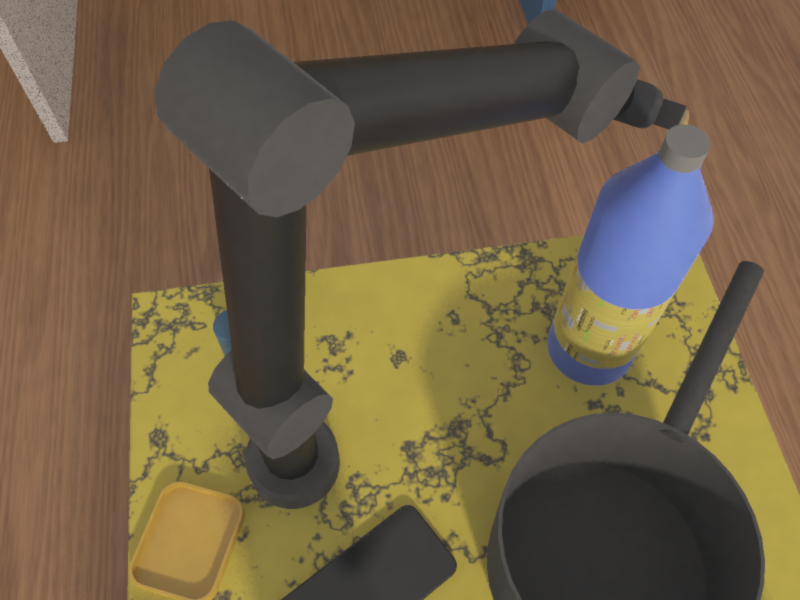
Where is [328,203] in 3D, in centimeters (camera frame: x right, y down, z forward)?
(-16.2, -21.9, 178.4)

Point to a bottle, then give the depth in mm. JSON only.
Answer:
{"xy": [632, 259], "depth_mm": 591}

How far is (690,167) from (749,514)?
0.275 metres

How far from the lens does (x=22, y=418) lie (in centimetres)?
152.2

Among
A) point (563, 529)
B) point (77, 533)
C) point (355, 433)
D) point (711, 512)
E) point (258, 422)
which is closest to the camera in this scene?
point (258, 422)

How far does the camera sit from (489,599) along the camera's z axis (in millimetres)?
681

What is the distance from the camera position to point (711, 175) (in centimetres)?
182.9

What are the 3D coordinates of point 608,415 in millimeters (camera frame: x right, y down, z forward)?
(171, 95, 643)

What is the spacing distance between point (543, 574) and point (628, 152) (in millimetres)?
1380

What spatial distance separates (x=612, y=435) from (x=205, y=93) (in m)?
0.474

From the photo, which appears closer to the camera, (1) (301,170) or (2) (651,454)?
(1) (301,170)

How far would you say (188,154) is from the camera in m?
1.854

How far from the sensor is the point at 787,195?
1.801 m

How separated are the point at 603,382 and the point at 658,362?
6.6 cm

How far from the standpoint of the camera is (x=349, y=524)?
2.337 feet

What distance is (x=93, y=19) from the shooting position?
82.05 inches

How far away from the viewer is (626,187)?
57.8 cm

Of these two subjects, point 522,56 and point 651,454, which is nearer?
point 522,56
